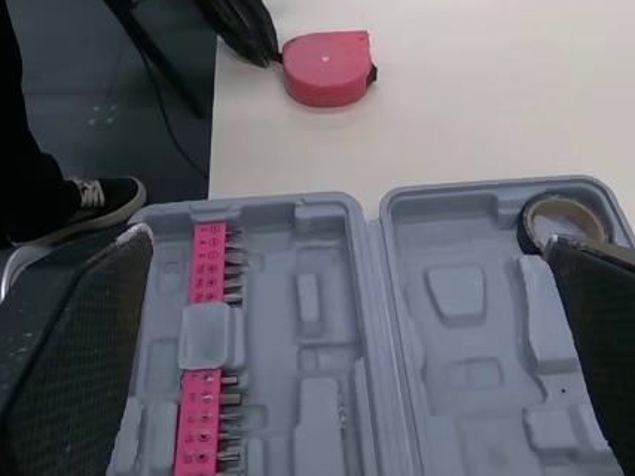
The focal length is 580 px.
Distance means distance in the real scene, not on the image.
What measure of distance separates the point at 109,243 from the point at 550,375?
8.60 inches

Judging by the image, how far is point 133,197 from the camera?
1149 mm

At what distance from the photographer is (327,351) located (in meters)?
0.261

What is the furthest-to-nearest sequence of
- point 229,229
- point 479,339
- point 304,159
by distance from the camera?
1. point 304,159
2. point 229,229
3. point 479,339

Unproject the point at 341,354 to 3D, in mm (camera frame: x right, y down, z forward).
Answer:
(10, 51, 259)

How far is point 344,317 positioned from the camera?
269 mm

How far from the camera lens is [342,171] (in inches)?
13.06

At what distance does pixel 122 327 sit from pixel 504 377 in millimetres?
205

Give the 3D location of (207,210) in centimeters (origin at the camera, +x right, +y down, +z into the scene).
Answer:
(-5.6, -1.4, 29.7)

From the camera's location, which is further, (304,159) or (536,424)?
(304,159)

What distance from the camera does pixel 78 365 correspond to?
7.0 cm

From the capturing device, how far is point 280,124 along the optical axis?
14.06 inches

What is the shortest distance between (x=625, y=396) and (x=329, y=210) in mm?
218

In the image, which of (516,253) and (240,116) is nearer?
(516,253)

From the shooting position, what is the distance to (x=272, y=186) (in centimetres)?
32.8

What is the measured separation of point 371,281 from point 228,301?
67 mm

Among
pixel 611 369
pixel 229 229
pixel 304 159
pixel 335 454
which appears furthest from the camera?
pixel 304 159

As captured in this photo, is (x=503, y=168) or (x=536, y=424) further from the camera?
(x=503, y=168)

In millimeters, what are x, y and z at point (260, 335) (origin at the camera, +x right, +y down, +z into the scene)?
(-26, 44, 268)

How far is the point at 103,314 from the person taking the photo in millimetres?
78

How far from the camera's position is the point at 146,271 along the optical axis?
9.9 centimetres

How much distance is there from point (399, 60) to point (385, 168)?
0.319ft

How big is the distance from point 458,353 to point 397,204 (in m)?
0.081
